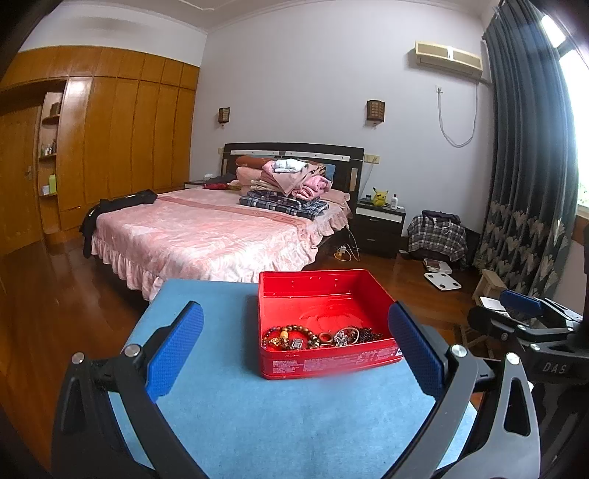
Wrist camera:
The distance from the camera to the point at (397, 159) is 2.2 m.
Compared with the point at (403, 403), the point at (109, 298) is farther from the lens by 0.9 m.
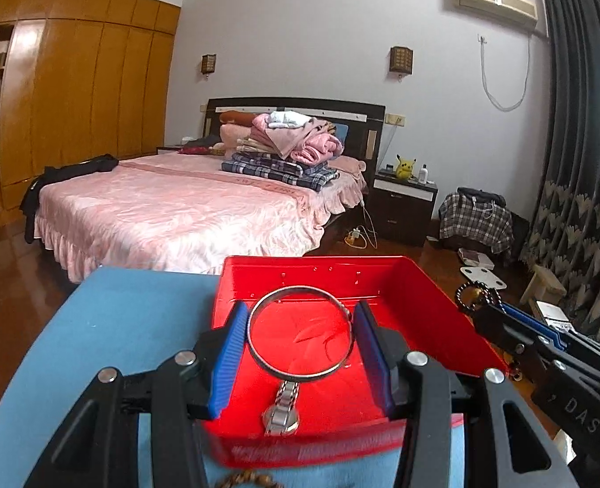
The distance from the camera to the point at (477, 62) is 1.6 m.
Compared with the point at (160, 293), the point at (344, 20) is farther from the lens by 1.5 m.
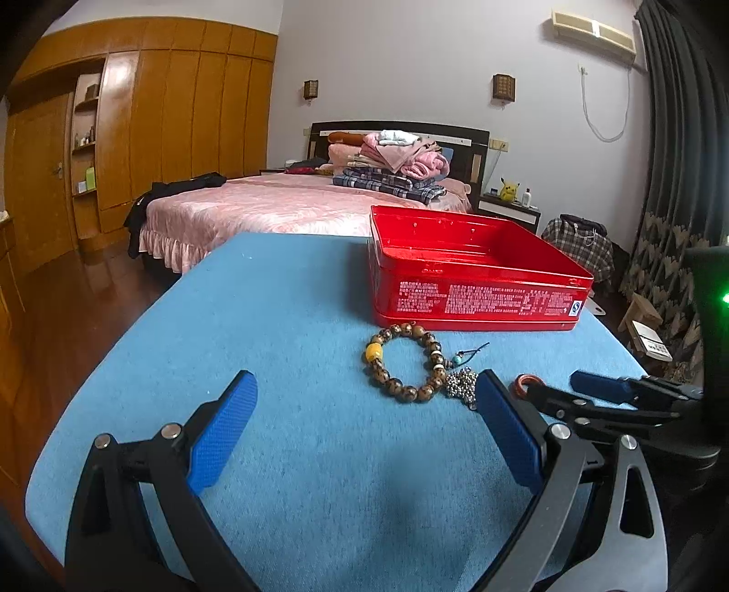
The distance from the camera to the point at (480, 348) is 0.2 m.
Compared with the point at (526, 495), the point at (568, 209) is farther from the lens by 1.7 m.
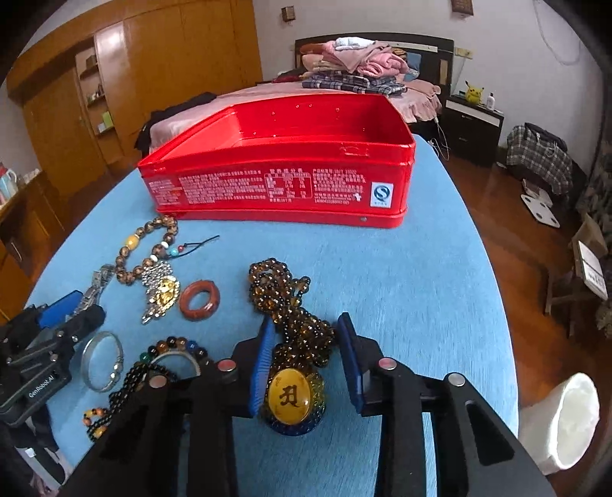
The distance from the camera to the point at (214, 358) is 0.1 m.
Compared with the point at (361, 156), the point at (145, 113) is farther from the lens by 1.9 m.
